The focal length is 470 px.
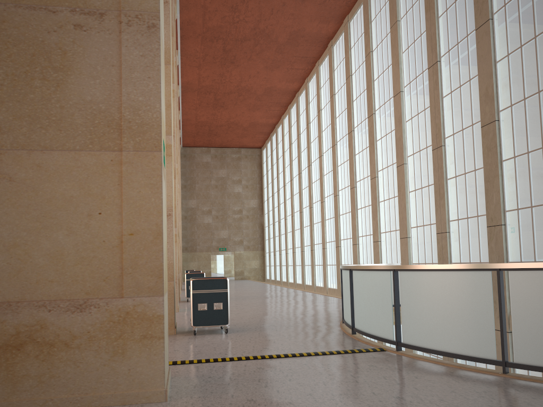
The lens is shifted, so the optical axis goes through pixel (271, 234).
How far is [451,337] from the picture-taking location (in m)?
8.27

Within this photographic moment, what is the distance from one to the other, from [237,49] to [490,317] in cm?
3045

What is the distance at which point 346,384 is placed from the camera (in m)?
7.14

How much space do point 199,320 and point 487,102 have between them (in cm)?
1208

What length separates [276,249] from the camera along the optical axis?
5422 centimetres

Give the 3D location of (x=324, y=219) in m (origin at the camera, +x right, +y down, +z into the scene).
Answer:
(3.94, -1.13, 35.01)

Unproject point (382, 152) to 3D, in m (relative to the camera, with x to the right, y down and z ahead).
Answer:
(5.90, -4.32, 24.92)

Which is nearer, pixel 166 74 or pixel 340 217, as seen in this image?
pixel 166 74

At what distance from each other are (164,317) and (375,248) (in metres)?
20.5

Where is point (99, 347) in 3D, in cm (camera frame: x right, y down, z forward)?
(-234, 155, 641)

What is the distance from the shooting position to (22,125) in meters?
6.46

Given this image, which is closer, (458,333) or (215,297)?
(458,333)

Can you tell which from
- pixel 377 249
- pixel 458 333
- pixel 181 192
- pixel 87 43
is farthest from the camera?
pixel 181 192

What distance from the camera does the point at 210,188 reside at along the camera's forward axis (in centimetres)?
6090

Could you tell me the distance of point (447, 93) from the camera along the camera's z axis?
1872 cm

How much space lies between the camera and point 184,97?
141 feet

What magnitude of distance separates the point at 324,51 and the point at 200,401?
106ft

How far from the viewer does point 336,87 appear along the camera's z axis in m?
32.1

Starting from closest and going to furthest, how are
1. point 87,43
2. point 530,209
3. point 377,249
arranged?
point 87,43
point 530,209
point 377,249

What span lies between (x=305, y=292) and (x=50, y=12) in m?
24.9

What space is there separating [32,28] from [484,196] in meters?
14.8

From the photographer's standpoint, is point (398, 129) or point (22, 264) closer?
point (22, 264)

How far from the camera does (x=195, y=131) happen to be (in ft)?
177
